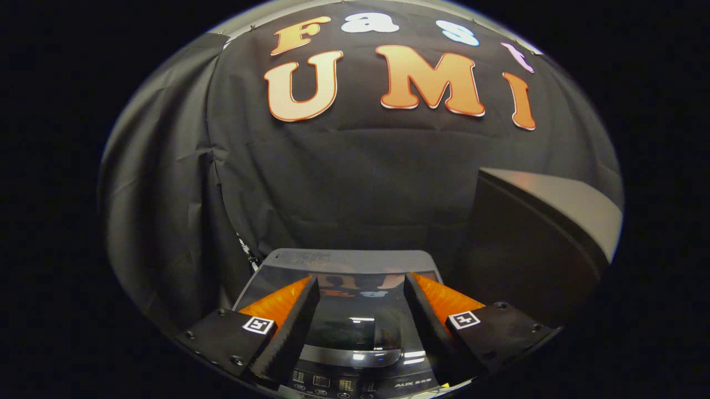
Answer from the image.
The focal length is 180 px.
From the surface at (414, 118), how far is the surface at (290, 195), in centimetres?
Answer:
roughly 54.1 cm
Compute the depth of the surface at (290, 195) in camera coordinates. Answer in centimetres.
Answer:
roughly 66.9 cm
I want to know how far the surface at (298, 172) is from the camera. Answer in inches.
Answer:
roughly 24.6 in
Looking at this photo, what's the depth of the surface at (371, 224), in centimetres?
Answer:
roughly 66.6 cm
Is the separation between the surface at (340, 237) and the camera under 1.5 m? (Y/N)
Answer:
Y
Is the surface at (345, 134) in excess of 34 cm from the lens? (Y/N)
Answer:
Y
